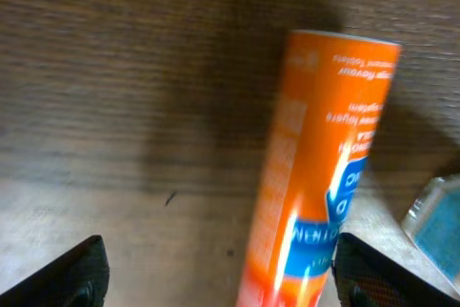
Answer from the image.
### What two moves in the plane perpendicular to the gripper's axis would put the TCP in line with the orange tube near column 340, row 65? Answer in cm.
Right by 2.9 cm; up by 5.6 cm.

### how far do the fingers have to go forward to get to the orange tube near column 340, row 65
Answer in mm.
5 mm.

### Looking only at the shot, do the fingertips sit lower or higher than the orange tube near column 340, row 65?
Lower.

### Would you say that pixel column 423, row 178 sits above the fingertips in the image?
Yes.

